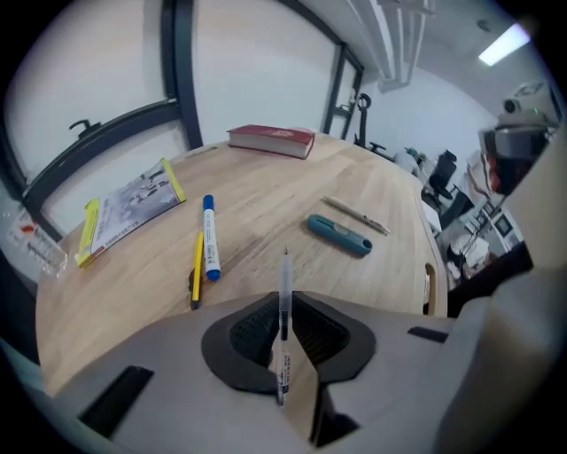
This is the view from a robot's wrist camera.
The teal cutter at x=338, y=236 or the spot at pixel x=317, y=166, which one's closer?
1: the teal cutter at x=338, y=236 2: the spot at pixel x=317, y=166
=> 1
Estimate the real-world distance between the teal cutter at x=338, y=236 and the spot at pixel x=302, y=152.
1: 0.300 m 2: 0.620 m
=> 1
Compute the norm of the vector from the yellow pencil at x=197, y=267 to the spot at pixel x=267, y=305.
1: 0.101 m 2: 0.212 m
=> 1
